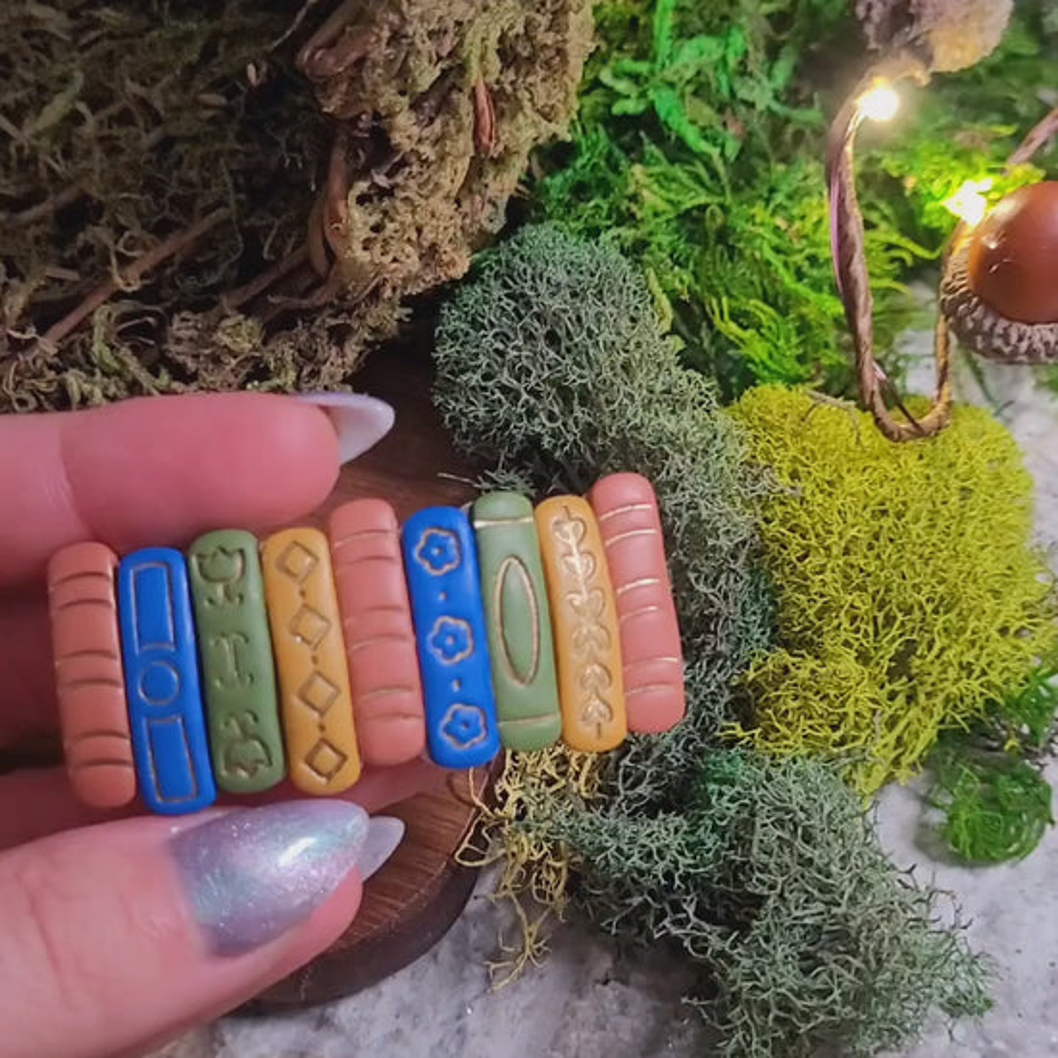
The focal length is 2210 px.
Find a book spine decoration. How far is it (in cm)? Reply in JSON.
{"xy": [366, 647], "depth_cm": 23.4}
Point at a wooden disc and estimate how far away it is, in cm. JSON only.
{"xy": [428, 814], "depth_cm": 28.0}
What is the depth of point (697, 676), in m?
0.28
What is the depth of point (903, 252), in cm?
31.0
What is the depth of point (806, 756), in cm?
27.9
